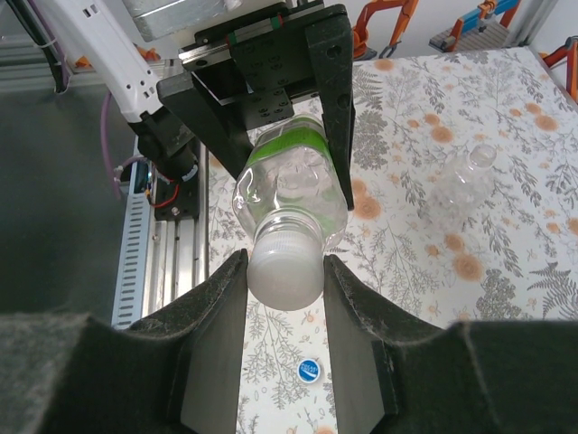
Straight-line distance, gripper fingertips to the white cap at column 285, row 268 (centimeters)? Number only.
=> 1.4
